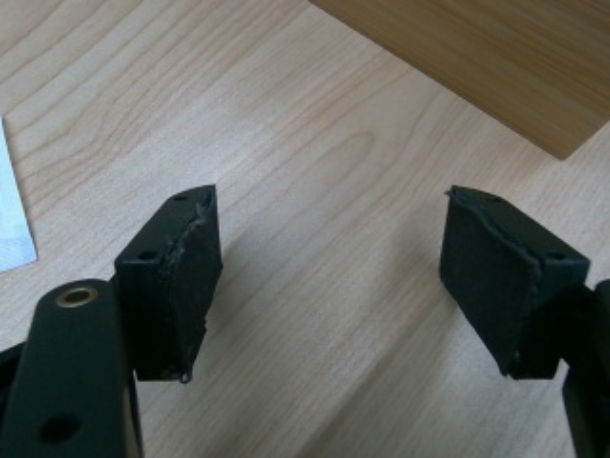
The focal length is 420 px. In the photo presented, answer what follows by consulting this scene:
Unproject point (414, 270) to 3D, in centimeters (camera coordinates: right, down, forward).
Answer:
(2.8, 1.1, 10.6)

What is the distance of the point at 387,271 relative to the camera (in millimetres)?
106

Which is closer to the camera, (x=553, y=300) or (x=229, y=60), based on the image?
(x=553, y=300)

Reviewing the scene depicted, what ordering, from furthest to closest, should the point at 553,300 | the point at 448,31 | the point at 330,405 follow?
the point at 448,31 > the point at 330,405 > the point at 553,300

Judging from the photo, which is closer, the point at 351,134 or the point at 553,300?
the point at 553,300

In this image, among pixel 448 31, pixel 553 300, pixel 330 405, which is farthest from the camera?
pixel 448 31

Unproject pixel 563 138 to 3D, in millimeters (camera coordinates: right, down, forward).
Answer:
(72, -25, 114)

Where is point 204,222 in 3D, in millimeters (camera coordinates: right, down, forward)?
(-20, -1, 82)

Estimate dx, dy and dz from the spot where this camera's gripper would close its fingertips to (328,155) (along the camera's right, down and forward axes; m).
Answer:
(-0.003, -0.023, 0.007)

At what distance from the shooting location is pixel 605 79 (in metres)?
0.10

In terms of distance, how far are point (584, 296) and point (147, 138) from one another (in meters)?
0.11

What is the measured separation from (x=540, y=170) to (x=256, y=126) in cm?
8.3

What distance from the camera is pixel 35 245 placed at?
0.11m

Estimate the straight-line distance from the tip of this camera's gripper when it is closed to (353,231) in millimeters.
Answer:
4

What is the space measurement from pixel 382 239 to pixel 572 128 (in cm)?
6.0

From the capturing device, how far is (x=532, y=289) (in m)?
0.06

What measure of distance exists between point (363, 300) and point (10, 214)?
0.10 metres

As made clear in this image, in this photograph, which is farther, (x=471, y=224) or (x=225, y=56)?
(x=225, y=56)

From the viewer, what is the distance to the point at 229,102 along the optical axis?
0.409ft

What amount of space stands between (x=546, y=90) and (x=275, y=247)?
8.2cm

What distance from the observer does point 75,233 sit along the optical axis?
0.354ft

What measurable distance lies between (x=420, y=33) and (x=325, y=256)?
0.07 m

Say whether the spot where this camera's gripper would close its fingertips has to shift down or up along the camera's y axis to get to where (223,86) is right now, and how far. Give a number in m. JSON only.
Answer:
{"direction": "up", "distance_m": 0.046}

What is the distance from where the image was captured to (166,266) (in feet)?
0.21

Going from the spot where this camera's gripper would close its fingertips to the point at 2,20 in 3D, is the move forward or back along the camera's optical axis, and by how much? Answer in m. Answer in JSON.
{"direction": "forward", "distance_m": 0.024}

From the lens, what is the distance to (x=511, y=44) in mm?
105

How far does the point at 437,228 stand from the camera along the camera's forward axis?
111 mm
